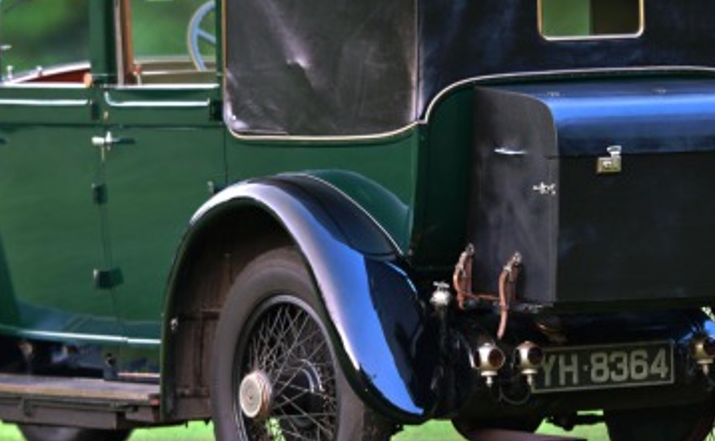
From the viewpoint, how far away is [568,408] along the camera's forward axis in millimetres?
9687

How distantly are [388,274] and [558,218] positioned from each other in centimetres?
57

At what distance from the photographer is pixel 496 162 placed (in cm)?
935

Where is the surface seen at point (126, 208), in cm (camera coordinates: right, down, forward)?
(-82, -4, 1061)

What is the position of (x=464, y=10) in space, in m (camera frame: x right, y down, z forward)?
(0.34, -0.67, 9.52)

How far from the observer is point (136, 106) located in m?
10.5

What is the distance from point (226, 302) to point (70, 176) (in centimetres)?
127

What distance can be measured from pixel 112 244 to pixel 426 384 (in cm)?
187

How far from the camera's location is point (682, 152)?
9289 mm

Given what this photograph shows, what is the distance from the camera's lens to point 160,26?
10.7 meters

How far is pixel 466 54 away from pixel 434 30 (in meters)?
0.13

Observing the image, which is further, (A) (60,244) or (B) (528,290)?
(A) (60,244)

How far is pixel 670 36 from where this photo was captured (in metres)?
9.99

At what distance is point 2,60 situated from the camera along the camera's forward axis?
11297mm

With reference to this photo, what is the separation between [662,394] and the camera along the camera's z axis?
32.3 feet

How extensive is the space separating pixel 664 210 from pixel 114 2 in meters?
2.41

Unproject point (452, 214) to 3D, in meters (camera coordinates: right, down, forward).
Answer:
(0.30, -0.02, 9.45)

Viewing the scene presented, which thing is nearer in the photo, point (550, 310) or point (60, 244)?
point (550, 310)

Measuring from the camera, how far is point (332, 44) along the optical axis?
9.77 metres

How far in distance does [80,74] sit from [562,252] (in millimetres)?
2916
